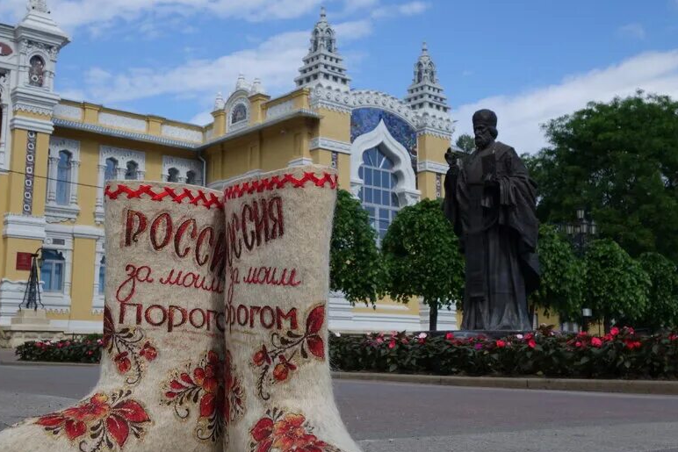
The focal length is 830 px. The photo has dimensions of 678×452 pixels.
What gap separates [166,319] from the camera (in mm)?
2561

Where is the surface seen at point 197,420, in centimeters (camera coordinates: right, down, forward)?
(-43, 60, 253)

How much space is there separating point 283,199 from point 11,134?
25662mm

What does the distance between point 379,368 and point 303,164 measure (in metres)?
8.88

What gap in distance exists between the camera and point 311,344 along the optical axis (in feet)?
7.81

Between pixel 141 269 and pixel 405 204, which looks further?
pixel 405 204

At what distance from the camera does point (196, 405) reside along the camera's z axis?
8.37ft

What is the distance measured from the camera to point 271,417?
233cm

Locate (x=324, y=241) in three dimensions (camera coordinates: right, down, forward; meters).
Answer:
(-0.04, 0.05, 2.43)

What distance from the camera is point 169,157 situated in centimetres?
3127

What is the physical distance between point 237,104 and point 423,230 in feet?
33.6

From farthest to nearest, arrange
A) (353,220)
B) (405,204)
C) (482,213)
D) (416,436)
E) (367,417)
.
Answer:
1. (405,204)
2. (353,220)
3. (482,213)
4. (367,417)
5. (416,436)

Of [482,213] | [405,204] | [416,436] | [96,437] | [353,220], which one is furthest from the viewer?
[405,204]

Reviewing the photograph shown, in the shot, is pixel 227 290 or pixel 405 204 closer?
pixel 227 290

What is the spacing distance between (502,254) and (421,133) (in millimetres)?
21127

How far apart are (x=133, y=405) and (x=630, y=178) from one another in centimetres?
3016

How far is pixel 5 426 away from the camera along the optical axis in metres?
3.82

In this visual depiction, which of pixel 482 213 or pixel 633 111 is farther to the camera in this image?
pixel 633 111

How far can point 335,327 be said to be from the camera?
89.1 ft

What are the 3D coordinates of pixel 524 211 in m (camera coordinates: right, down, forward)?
(2.35, -0.19, 10.54)

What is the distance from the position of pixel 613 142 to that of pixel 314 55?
11474mm

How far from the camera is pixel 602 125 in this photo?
103ft

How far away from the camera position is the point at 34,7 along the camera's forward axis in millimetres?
26377
